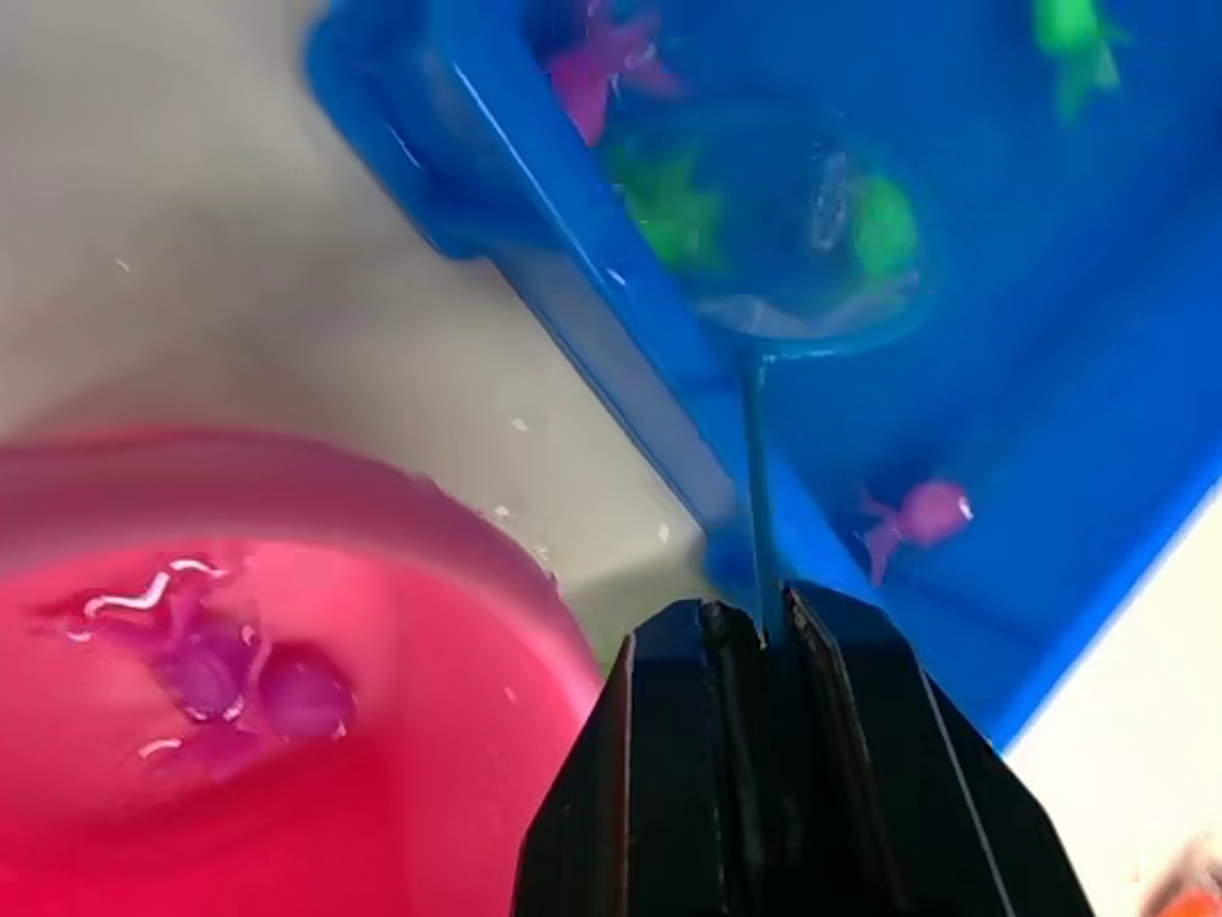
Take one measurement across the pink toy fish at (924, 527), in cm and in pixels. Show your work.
Actual size ≈ 3.0 cm
Edges: (863, 543), (972, 515)
Size in the image = sqrt((972 - 863)^2 + (543 - 515)^2) = 113 px
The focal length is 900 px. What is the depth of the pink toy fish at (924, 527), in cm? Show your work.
Distance from the camera = focal length * actual size / size in the image = 900 * 3.0 / 113 = 23.9 cm
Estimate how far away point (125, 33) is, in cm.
14.3
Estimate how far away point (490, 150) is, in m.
0.121
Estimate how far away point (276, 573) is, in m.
0.167
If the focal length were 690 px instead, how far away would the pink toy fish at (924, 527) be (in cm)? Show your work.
Distance from the camera = focal length * actual size / size in the image = 690 * 3.0 / 113 = 18.3 cm
